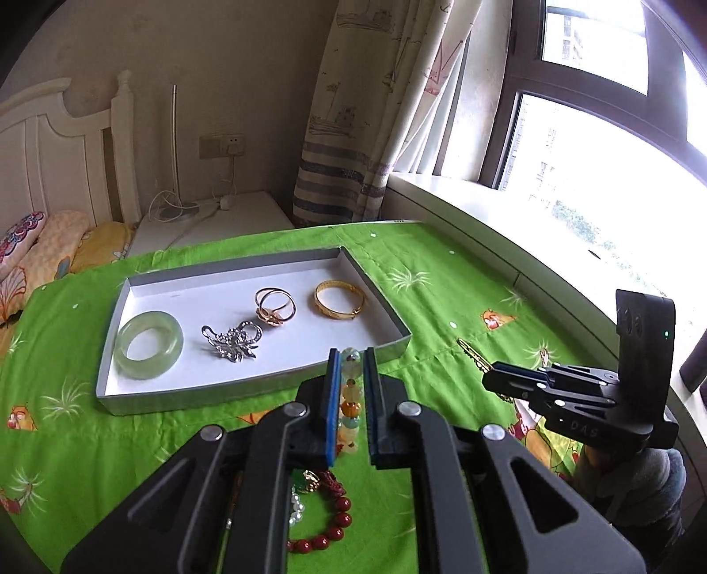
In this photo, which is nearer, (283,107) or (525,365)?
(525,365)

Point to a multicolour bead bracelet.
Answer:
(350, 400)

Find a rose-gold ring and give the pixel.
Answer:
[275, 305]

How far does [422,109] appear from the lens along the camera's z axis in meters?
0.518

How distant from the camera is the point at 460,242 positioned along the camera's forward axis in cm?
50.7

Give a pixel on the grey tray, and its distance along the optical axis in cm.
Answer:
[265,384], 19.8 cm

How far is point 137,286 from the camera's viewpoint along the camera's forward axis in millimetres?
254

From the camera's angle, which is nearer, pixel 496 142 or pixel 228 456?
pixel 228 456

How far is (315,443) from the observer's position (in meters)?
0.068

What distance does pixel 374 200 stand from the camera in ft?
2.078

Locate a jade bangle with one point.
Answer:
(149,343)

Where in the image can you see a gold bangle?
[340,299]

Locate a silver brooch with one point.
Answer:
[232, 342]

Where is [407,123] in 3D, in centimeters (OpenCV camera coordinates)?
(11.8, -36.1, 49.9)

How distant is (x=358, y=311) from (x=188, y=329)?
18.4 centimetres

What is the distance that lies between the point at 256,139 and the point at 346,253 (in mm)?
819

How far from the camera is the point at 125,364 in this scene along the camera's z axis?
17.4 centimetres

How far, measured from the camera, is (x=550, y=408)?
0.425ft

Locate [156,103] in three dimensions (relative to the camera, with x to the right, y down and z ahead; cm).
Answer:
(-67.8, -64.7, 58.1)

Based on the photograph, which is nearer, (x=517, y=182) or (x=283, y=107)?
(x=517, y=182)

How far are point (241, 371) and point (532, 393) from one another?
23.8 cm

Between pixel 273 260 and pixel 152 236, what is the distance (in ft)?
2.032

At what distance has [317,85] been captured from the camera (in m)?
0.667
